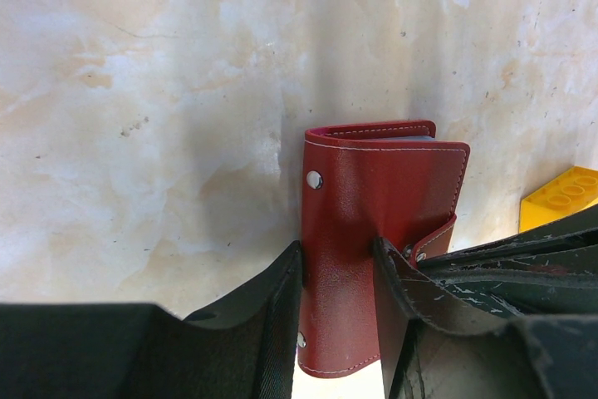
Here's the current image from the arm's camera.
* **left or right from the gripper to the wallet near (383, 174):** Right
* **jaw tips to the wallet near (383, 174) forward along the gripper's axis:** 1.5 centimetres
